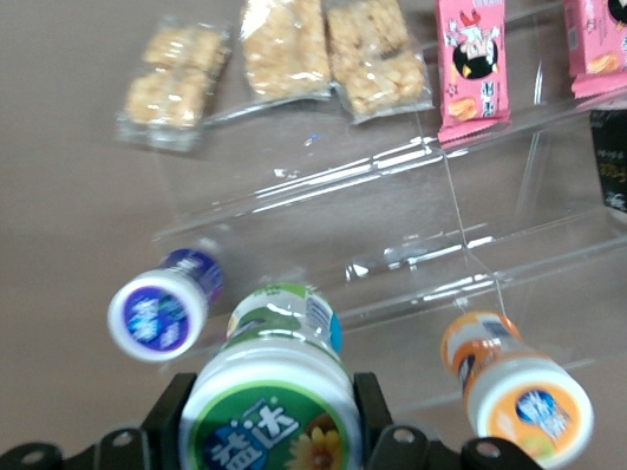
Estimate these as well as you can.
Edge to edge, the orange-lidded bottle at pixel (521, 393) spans 52 millimeters.
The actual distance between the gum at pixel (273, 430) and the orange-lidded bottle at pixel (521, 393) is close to 143 millimeters.
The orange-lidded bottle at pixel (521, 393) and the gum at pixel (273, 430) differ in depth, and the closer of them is the gum.
